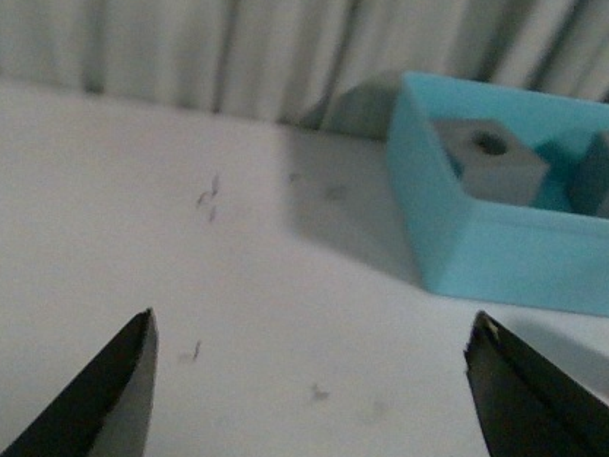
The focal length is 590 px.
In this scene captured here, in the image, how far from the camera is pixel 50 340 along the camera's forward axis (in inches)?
15.01

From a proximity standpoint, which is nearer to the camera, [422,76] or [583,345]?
[583,345]

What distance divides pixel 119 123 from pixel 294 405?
36.7cm

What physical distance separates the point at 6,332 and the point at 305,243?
0.832ft

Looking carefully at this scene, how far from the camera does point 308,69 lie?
632mm

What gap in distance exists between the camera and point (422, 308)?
19.21 inches

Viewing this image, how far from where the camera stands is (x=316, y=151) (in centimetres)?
64.5

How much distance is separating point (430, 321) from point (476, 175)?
0.435 ft

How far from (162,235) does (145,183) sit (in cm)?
7.4

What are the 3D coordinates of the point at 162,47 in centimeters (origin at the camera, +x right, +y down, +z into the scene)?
(-15.1, -19.3, 60.2)

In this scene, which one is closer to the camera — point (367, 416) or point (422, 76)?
point (367, 416)

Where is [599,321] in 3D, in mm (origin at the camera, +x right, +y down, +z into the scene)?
(250, 79, 526)

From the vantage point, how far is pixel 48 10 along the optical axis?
566 millimetres

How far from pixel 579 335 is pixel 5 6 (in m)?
0.619

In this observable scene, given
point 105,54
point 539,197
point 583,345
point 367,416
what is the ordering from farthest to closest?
1. point 539,197
2. point 105,54
3. point 583,345
4. point 367,416

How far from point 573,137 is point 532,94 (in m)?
0.078

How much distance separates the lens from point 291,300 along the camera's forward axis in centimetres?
46.3

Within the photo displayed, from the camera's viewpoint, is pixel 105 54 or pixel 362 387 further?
pixel 105 54

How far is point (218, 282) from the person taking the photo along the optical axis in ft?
1.509

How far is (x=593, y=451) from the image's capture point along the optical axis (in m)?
0.074

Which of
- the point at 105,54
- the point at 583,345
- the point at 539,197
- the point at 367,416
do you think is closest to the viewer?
the point at 367,416

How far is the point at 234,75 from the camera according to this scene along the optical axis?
2.065 ft

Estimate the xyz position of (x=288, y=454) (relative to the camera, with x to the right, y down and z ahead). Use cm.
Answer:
(-1.0, 13.6, 35.9)
